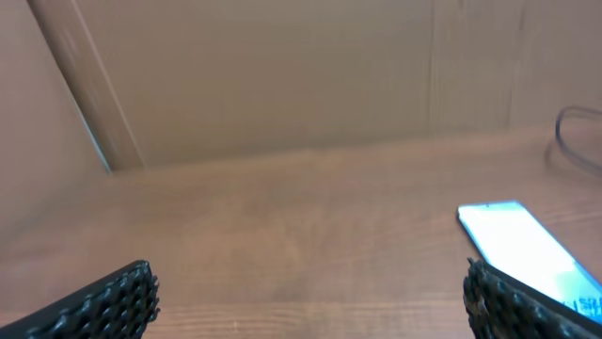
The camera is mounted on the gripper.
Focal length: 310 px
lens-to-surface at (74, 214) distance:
0.558 meters
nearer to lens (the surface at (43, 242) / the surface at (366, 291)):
the surface at (366, 291)
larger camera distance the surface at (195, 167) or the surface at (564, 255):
the surface at (195, 167)
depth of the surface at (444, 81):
0.560 meters
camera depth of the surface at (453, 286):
0.292 meters
